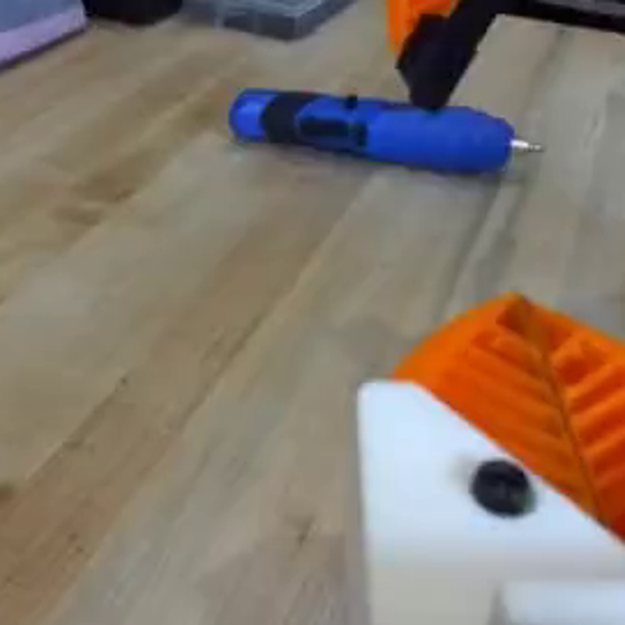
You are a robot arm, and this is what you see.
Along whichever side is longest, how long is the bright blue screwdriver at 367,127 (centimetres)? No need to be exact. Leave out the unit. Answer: 23
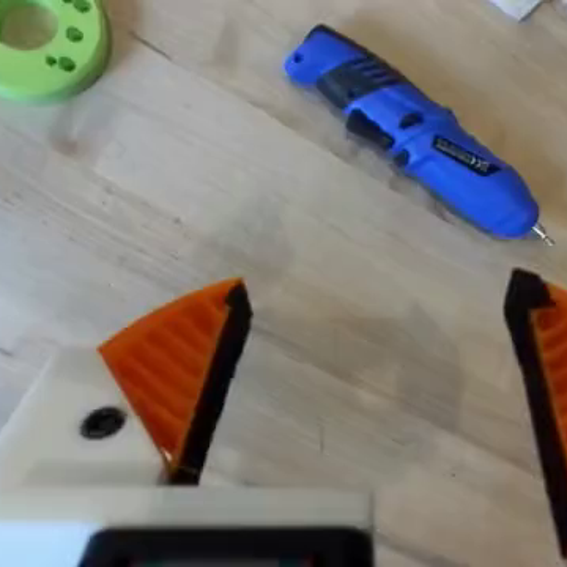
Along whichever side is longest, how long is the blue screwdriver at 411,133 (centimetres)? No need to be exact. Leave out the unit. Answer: 23
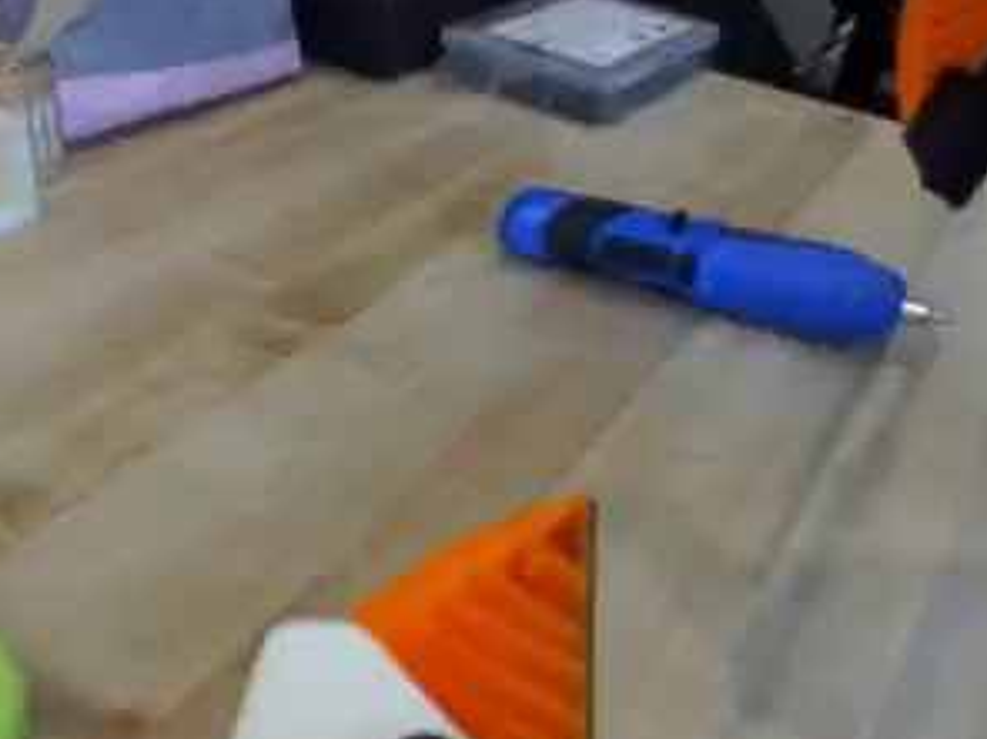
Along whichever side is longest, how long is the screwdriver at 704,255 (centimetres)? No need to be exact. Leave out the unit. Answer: 23
